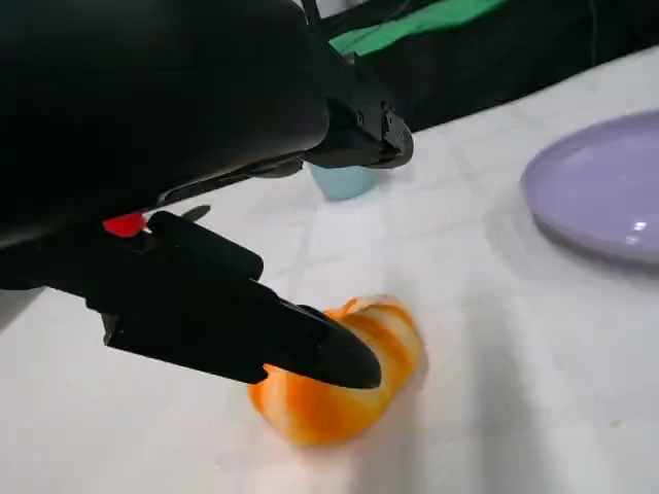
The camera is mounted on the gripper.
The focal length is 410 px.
Distance from camera to pixel (593,355): does it exceed 400 mm?
Nope
Pixel (180,479) is how far from the camera?
Pixel (180,479) is at a depth of 235 mm.
Out of the bread and pixel (460,270), which is closer in?
Comparing the bread with pixel (460,270), the nearer to the camera is the bread.
